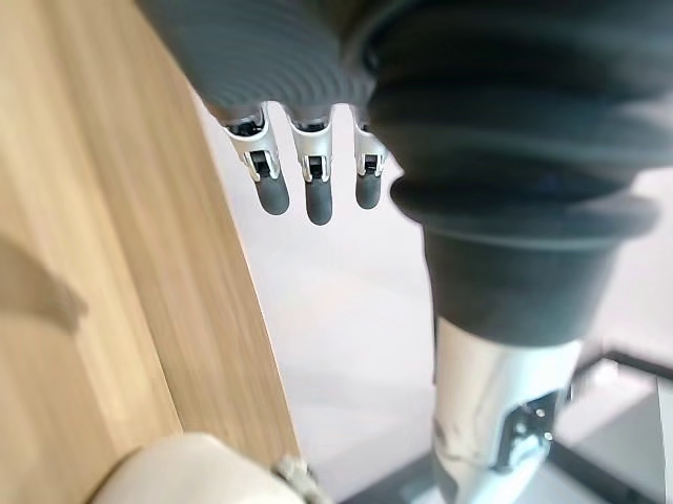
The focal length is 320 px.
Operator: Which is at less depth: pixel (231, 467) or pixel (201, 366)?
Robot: pixel (231, 467)
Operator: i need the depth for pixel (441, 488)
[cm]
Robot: 9.1cm
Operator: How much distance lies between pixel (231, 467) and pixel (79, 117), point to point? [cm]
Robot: 19.9cm
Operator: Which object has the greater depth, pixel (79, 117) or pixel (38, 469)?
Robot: pixel (79, 117)
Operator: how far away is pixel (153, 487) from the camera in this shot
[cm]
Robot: 11.6cm
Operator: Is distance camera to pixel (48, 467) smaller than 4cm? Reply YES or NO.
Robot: NO
